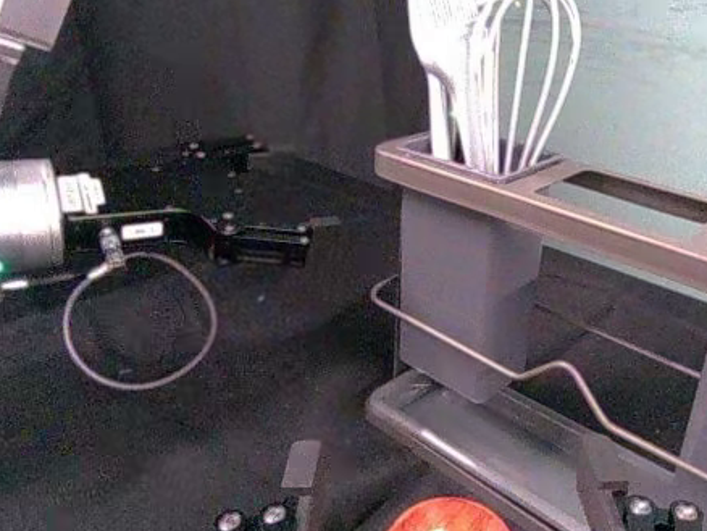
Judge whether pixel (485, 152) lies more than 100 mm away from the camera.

yes

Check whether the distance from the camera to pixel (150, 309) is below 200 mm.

no

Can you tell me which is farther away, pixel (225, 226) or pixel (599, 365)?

pixel (599, 365)

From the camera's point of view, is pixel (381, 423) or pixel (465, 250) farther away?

pixel (381, 423)

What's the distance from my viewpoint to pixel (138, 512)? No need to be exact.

roughly 321 mm

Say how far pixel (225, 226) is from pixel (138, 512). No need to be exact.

roughly 148 mm

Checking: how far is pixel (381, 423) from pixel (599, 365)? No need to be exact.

roughly 158 mm

